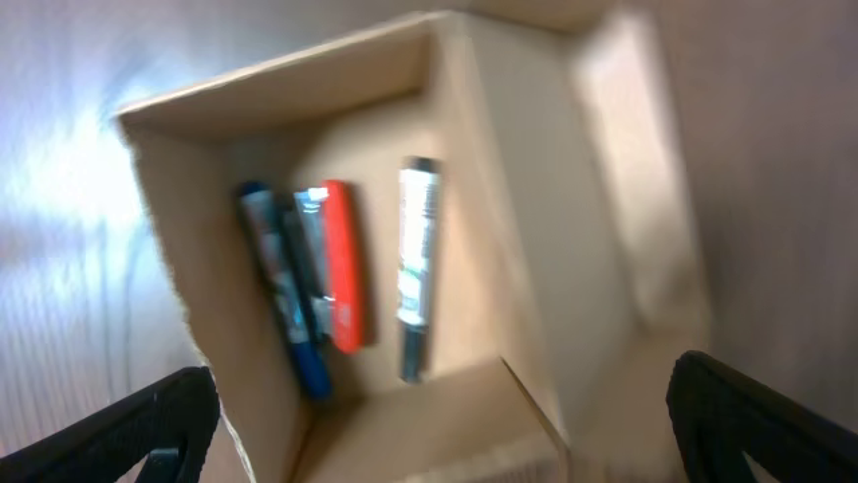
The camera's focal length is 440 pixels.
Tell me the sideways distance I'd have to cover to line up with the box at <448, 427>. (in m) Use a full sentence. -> The lateral shift required before the jaws line up with the box at <448, 427> is 0.012 m right.
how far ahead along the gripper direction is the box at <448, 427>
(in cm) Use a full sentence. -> Only counting the approach direction, the box at <448, 427> is forward of the fingertip plane by 9.6 cm.
